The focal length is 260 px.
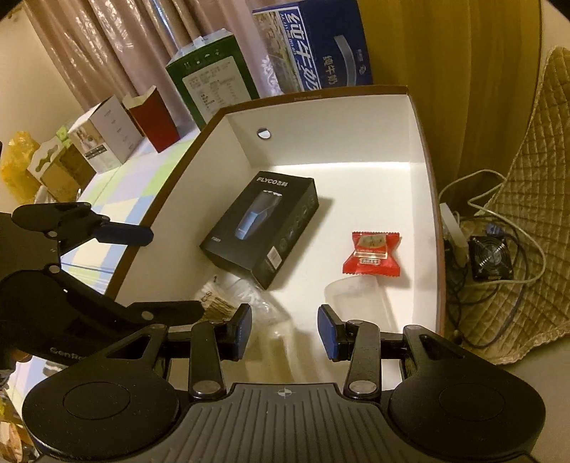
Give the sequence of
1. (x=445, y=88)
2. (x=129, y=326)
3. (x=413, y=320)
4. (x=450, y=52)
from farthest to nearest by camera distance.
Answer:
1. (x=445, y=88)
2. (x=450, y=52)
3. (x=413, y=320)
4. (x=129, y=326)

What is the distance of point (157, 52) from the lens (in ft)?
3.536

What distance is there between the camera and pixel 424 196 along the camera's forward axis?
19.3 centimetres

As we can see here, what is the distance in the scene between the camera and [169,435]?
0.131 ft

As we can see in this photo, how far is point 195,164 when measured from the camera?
0.946 ft

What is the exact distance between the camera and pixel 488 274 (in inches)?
18.82

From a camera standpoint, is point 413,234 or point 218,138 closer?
point 413,234

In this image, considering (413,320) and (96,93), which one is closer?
(413,320)

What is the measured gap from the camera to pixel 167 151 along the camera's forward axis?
57.1 cm

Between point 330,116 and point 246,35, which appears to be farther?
point 246,35

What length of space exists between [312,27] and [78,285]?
38.0cm

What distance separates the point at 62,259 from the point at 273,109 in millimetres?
593

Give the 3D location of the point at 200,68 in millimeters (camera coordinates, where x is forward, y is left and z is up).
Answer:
(352, 138, 293)

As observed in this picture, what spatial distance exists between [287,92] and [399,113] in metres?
0.354

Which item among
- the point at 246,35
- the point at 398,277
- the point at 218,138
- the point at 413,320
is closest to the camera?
the point at 413,320

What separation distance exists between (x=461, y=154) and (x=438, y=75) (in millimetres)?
231

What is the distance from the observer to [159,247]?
24.7cm

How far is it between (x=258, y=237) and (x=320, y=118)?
0.558 ft

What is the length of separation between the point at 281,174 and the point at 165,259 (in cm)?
16.5

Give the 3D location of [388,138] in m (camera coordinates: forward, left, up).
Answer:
(0.301, -0.132, 0.137)

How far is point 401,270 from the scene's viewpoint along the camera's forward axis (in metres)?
0.248

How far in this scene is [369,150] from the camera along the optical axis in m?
0.324

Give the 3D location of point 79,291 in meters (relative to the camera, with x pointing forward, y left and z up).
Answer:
(0.111, 0.109, -0.024)
